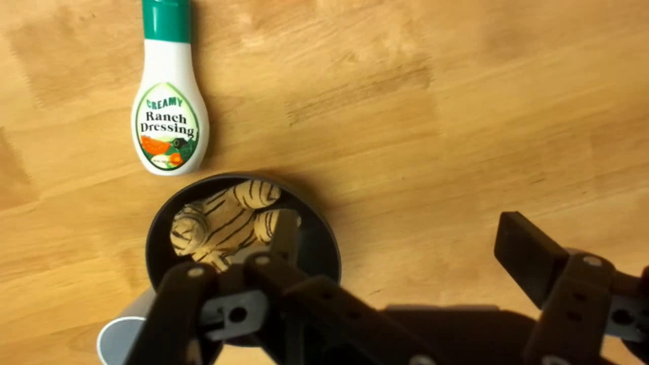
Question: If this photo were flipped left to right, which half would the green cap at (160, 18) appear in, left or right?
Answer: right

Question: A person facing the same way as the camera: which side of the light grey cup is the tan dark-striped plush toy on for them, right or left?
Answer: right

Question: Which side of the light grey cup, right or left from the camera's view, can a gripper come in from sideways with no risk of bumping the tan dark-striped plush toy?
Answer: left

